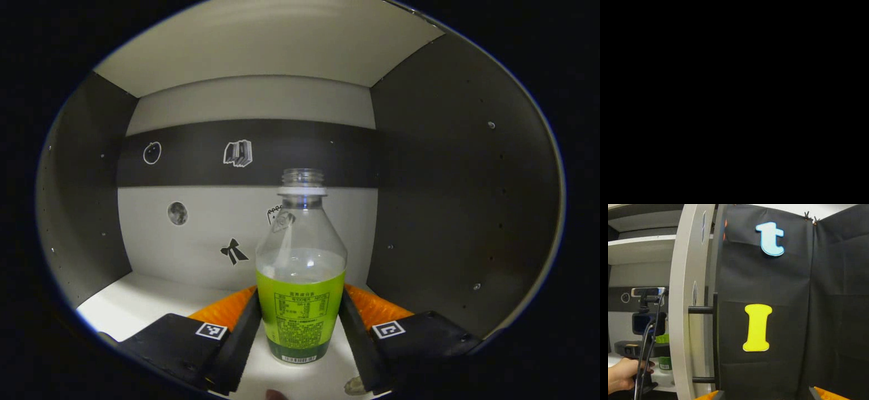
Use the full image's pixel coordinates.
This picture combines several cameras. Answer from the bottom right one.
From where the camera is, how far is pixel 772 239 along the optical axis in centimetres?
105.7

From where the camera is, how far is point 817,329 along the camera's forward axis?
1002 millimetres

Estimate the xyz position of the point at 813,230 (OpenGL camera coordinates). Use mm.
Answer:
(532, 611, -1138)

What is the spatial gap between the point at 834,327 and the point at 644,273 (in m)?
1.00

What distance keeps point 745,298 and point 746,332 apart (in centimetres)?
22.2

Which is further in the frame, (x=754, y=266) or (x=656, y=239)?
(x=754, y=266)

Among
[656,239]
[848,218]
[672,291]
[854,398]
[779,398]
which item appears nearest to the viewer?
[672,291]

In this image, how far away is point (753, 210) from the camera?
1.06 metres

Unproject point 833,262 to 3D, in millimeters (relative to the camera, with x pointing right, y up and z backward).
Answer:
(555, 275, -929)

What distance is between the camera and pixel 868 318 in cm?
67.4

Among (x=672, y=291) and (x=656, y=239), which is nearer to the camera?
(x=672, y=291)

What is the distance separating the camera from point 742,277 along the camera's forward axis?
102.2cm

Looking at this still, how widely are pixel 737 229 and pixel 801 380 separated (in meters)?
1.20

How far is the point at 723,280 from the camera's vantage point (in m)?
1.00

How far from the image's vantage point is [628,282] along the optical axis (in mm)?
667

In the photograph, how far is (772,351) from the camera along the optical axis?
1040 mm

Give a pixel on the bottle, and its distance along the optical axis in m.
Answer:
[664,362], 0.507 m

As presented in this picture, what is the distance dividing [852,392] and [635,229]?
1.36 metres
